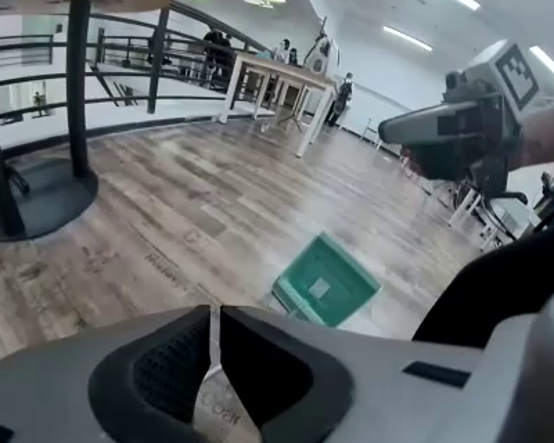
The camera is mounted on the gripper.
Question: Which is nearer to us in this shot, the dustpan near (x=324, y=283) or point (x=125, y=140)?
Answer: The dustpan near (x=324, y=283)

Question: Need depth of point (x=212, y=234) from the camera.
Answer: 30.4 in

Question: At what distance from the camera does point (x=263, y=276) appear?
Answer: 28.8 in

Question: If I'm looking through this camera, how far away is point (x=292, y=292)?
Answer: 28.2 in

